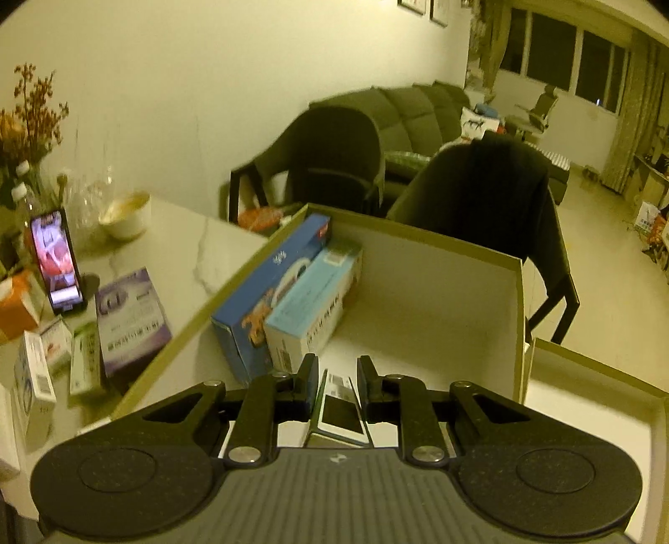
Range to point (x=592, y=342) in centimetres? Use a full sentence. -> The distance from the camera to point (x=592, y=342) is 120.5 centimeters.
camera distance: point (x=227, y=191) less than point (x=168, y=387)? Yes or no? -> no
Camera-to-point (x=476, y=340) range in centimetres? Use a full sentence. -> In this image, the depth of point (x=476, y=340) is roughly 33.5 centimeters.
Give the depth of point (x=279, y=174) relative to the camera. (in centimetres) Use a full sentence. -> The scene depth at point (x=279, y=174) is 119.2 centimeters.
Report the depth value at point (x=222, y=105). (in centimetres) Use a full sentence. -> From the viewpoint of this photo, point (x=222, y=105) is 83.5 centimeters away.
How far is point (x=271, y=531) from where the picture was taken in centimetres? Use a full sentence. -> Seen from the camera, point (x=271, y=531) lies at a depth of 3.6 centimeters.
